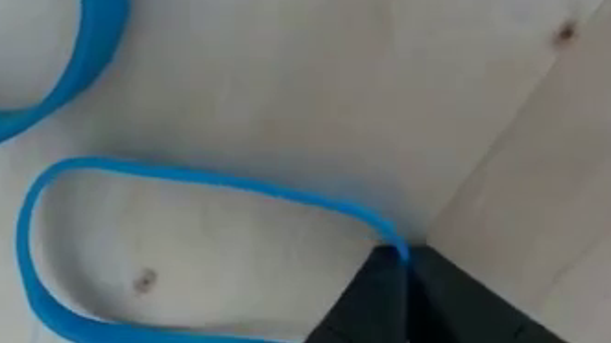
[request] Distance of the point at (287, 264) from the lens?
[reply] About 10.3 centimeters.
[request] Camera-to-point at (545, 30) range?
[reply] About 8.7 centimeters.
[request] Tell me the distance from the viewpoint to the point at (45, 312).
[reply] About 10.6 centimeters.
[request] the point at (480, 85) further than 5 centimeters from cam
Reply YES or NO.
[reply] YES.
